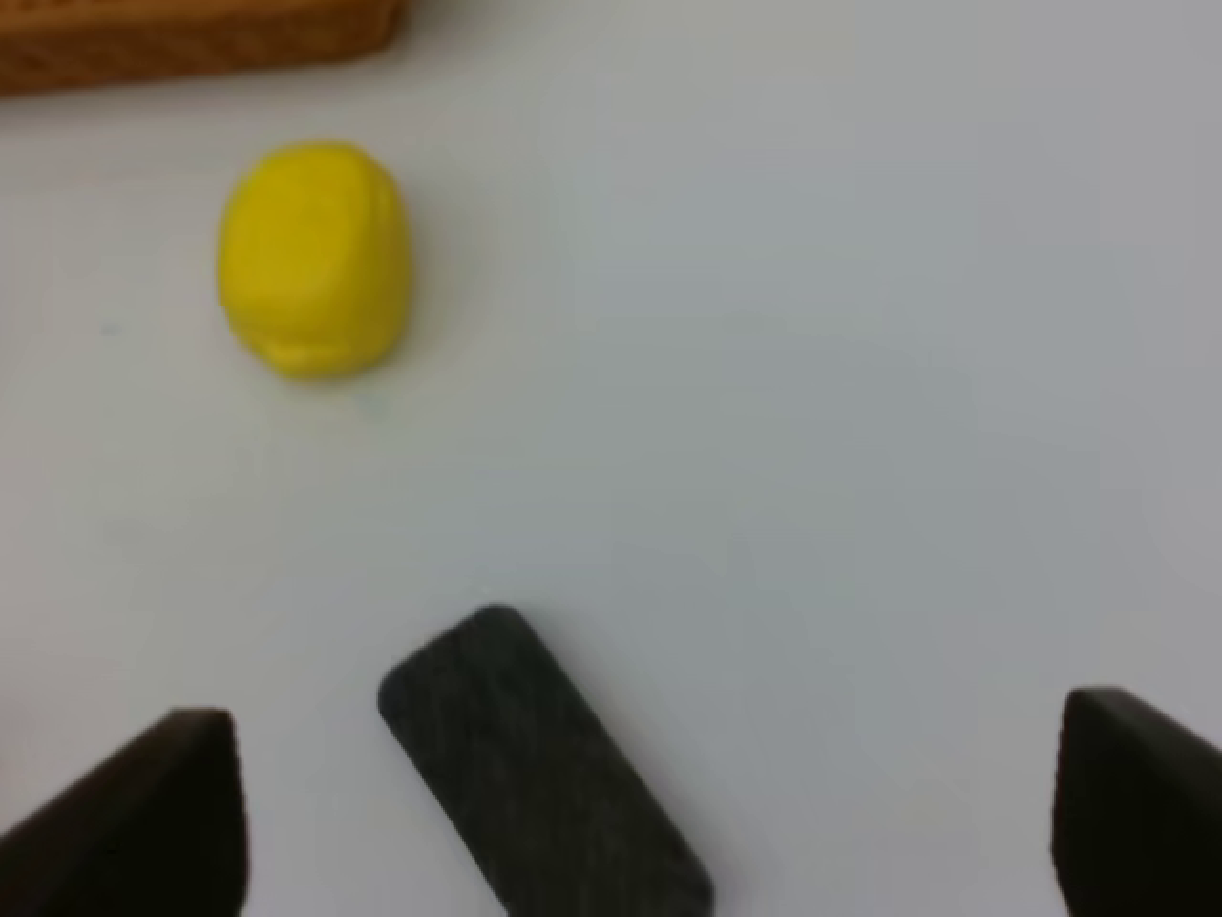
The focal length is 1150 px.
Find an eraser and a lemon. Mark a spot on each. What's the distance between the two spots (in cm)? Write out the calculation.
Eraser: pixel (545, 770), depth ~ 32.0 cm
Lemon: pixel (316, 255), depth ~ 35.0 cm
Difference across the image ~ 16.4 cm
Depth difference = 35.0 - 32.0 = 3.0 cm
Total distance = sqrt(difference across the image**2 + depth difference**2) = sqrt(16.4**2 + 3.0**2) = 16.7 cm
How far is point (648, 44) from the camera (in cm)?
45.1
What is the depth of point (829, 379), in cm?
38.5
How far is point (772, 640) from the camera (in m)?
0.350
